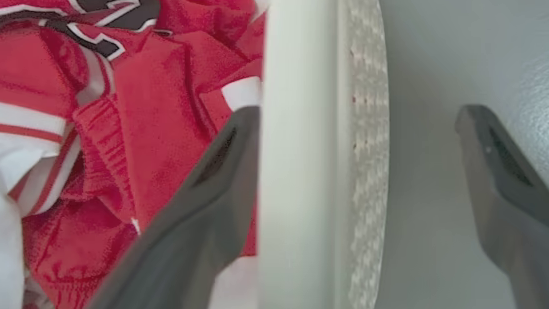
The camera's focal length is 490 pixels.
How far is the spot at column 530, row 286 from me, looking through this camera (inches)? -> 2.9 in, roughly.
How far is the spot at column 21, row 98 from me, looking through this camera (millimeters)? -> Around 209 mm.
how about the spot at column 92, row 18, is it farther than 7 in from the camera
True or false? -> True.
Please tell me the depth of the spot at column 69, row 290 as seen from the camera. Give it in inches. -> Roughly 9.6 in.
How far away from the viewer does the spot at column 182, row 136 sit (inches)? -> 8.3 in or so.
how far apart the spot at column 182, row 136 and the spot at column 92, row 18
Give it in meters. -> It's about 0.068 m.
